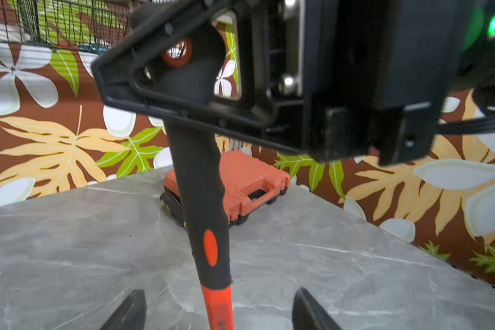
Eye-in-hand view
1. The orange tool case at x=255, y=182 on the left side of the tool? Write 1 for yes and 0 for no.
0
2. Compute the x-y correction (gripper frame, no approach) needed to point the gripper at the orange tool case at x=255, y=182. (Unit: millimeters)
right 86 and down 174
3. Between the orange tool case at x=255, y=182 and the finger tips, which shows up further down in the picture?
the finger tips
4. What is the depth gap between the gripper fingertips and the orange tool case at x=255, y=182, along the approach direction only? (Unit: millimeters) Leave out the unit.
406
